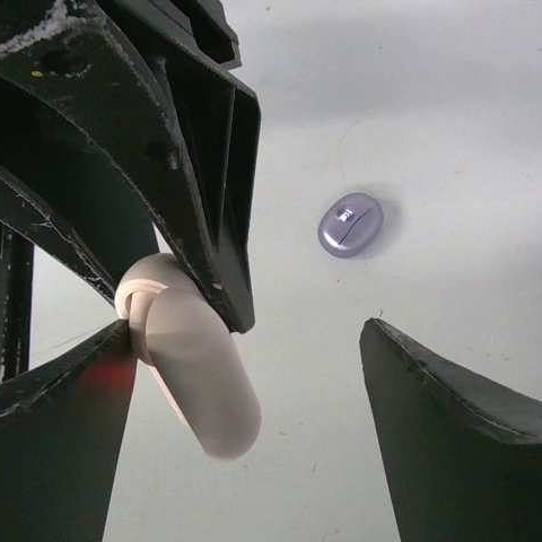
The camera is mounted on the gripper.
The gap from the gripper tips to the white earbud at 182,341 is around 2.8 cm.
